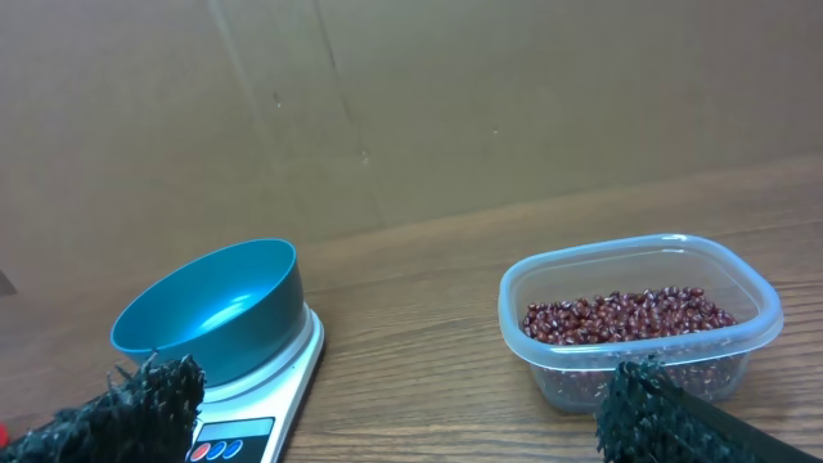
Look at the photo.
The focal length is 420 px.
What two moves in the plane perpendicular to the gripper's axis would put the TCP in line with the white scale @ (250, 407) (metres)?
0.13m left / 0.20m down

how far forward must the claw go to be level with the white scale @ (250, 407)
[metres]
About 0.18m

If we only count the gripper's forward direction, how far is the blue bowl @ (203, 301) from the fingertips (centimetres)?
About 30cm

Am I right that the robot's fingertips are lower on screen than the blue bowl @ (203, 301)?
Yes

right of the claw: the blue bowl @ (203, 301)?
No

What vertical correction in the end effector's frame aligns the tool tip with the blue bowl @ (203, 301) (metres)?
0.18m down

